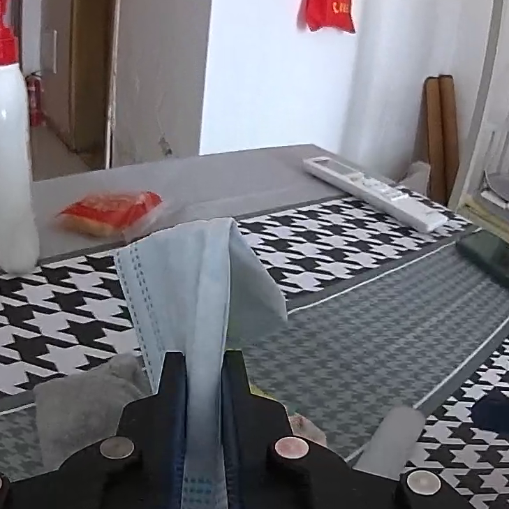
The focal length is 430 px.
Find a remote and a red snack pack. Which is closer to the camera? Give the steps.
Remote: pixel (373, 186), depth: about 44.5 cm
Red snack pack: pixel (111, 211), depth: about 34.0 cm
Comparison: 34.0 < 44.5
Closer to the camera: red snack pack
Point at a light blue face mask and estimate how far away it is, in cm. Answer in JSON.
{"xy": [198, 284], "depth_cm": 11.8}
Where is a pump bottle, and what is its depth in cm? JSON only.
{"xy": [3, 158], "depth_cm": 24.9}
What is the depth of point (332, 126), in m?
1.685
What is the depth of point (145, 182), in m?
0.450
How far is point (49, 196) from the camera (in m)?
0.404
